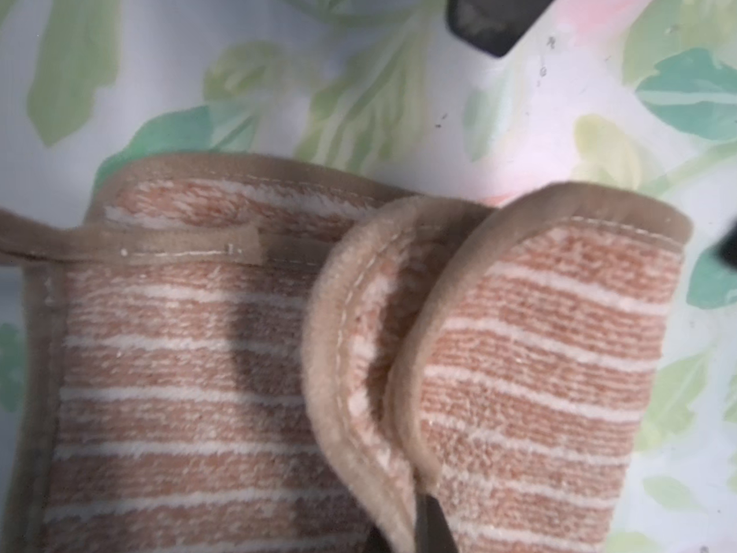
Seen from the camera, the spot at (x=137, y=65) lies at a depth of 10 cm.
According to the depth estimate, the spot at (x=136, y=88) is 11 cm from the camera.
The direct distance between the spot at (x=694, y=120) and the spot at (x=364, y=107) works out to 11 cm.
